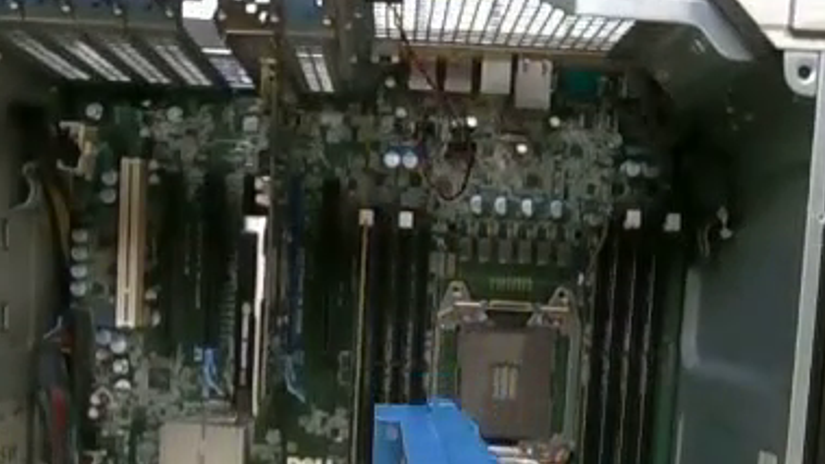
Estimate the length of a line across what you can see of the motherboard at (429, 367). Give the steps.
True size ≈ 31.1 cm
Edge pixels: (88, 377), (671, 361)
Apparent size = sqrt((671 - 88)^2 + (377 - 361)^2) = 583 px
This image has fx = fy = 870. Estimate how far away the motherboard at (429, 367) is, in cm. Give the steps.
Distance from the camera = focal length * true size / apparent size = 870 * 31.1 / 583 = 46.4 cm
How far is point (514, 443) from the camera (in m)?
0.475
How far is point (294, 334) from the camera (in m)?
0.456
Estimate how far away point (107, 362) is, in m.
0.456
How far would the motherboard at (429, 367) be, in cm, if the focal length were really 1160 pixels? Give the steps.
Distance from the camera = focal length * true size / apparent size = 1160 * 31.1 / 583 = 61.9 cm
